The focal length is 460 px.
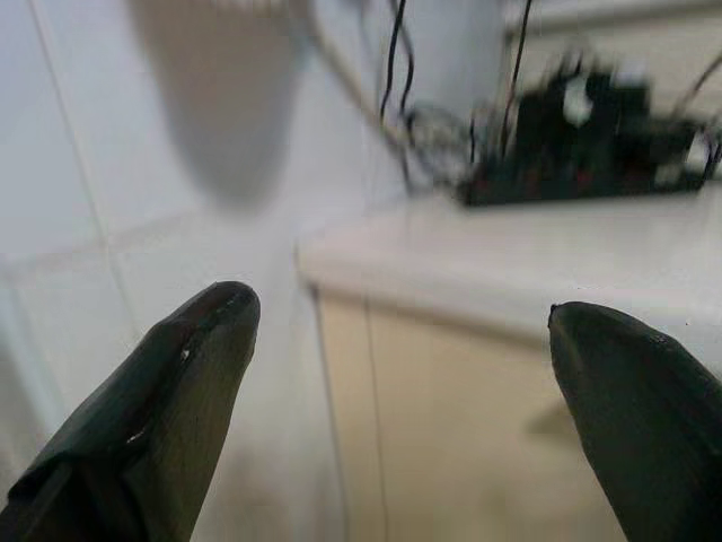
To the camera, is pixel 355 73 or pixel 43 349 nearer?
pixel 43 349

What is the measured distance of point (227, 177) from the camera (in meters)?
0.38

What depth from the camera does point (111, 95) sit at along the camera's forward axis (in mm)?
294

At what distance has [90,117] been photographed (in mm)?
287

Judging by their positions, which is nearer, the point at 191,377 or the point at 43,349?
the point at 191,377

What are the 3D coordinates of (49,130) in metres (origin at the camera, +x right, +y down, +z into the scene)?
(-0.187, -0.089, 0.269)

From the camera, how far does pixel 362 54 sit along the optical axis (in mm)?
487

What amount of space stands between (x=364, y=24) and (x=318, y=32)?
0.251ft

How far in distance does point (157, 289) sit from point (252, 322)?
276 mm

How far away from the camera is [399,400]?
18.19 inches

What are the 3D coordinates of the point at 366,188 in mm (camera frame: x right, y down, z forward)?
(5, -105, 536)

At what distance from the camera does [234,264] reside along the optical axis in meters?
0.40

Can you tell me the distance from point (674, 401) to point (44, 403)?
34.3 centimetres

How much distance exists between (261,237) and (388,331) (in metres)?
0.15

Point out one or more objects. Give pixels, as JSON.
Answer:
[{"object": "white counter", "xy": [530, 255]}]

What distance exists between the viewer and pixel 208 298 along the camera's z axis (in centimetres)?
8.9

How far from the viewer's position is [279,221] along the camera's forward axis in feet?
1.42

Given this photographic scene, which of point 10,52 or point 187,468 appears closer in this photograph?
point 187,468
